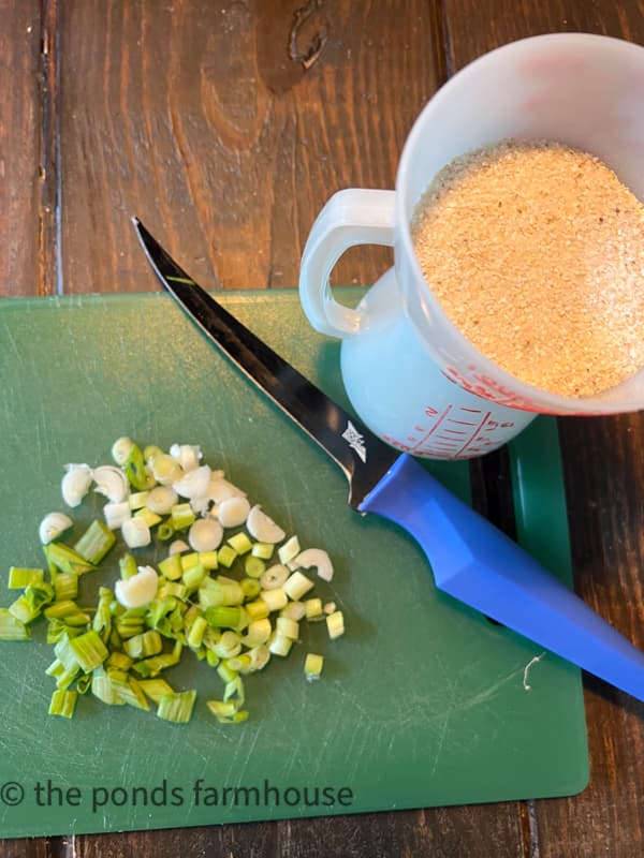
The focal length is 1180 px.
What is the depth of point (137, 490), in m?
0.535
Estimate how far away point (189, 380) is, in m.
0.544
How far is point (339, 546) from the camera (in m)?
0.536
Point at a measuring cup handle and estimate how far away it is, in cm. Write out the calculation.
Pixel: (331, 246)
Edge pixels: (315, 327), (365, 190)
Size in the image = sqrt((365 - 315)^2 + (327 - 190)^2) = 146 px
True size ≈ 5.3 cm
Distance = focal length * true size / size in the image = 1180 * 5.3 / 146 = 42.8 cm
